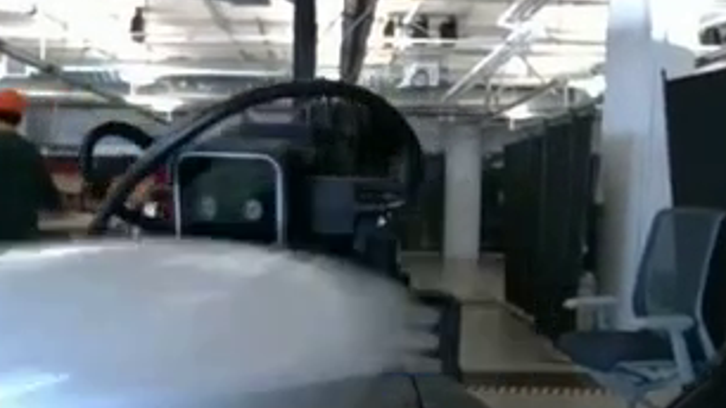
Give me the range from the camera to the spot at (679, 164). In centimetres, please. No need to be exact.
343 centimetres
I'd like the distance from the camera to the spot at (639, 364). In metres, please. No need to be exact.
3.06 metres
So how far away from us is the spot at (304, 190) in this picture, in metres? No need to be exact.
0.30 metres
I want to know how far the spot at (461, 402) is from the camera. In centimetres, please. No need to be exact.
9 centimetres
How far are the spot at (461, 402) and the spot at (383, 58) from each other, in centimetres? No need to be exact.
550 centimetres
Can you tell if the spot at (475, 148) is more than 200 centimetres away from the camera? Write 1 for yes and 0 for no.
1
